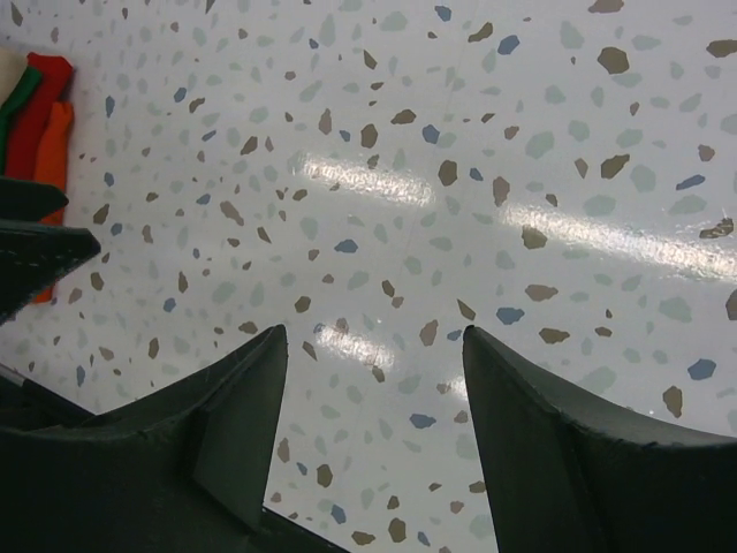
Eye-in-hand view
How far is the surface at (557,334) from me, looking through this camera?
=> Seen from the camera, the surface at (557,334) lies at a depth of 309 mm.
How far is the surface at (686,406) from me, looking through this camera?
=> Seen from the camera, the surface at (686,406) lies at a depth of 283 mm.
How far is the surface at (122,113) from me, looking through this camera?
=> Seen from the camera, the surface at (122,113) lies at a depth of 443 mm.
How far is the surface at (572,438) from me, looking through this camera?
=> Seen from the camera, the surface at (572,438) lies at a depth of 67 mm.
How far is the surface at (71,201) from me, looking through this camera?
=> Seen from the camera, the surface at (71,201) lies at a depth of 465 mm.
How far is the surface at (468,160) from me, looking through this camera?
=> Seen from the camera, the surface at (468,160) lies at a depth of 330 mm.
